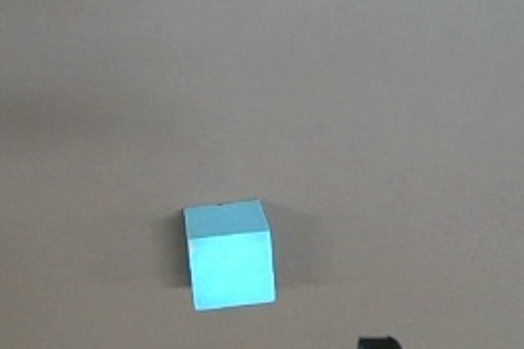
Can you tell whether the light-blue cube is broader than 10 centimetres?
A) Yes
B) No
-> B
